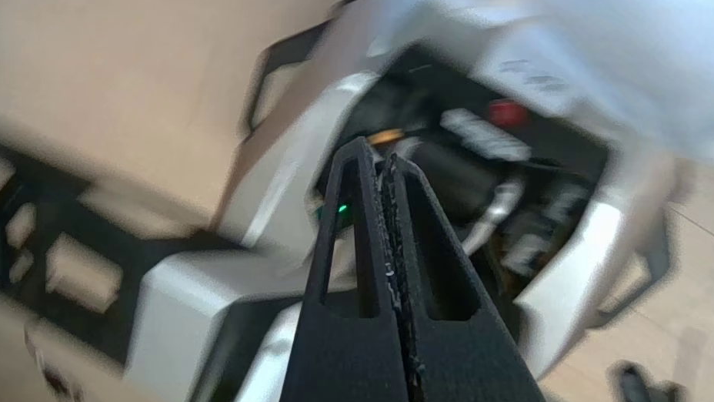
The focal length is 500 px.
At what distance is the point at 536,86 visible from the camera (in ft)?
1.746

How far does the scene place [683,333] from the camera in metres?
0.939

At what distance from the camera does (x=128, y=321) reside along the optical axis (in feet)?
1.141

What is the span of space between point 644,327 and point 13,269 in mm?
1026

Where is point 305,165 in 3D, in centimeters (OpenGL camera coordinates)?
(-7.5, 5.0, -70.1)

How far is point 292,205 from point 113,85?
0.676m

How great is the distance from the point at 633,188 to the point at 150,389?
521mm

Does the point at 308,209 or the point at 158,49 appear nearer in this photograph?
the point at 308,209

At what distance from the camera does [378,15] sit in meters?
0.554

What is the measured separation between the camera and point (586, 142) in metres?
0.544

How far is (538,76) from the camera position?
52.8 cm

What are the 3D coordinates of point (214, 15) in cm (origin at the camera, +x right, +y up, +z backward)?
(-27.1, 35.1, -91.9)

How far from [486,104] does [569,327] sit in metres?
0.337

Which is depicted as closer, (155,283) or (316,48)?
(155,283)

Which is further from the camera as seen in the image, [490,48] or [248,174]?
[248,174]

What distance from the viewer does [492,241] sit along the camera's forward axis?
29.20 inches

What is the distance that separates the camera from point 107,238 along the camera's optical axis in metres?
0.328

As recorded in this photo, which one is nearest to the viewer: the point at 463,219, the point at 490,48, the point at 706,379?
the point at 490,48

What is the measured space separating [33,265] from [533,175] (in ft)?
1.893

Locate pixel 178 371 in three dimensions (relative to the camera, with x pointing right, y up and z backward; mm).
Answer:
(-125, -119, -344)

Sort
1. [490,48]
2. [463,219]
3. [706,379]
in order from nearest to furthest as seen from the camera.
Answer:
1. [490,48]
2. [463,219]
3. [706,379]

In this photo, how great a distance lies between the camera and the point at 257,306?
0.313 meters

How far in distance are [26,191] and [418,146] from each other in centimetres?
46.6
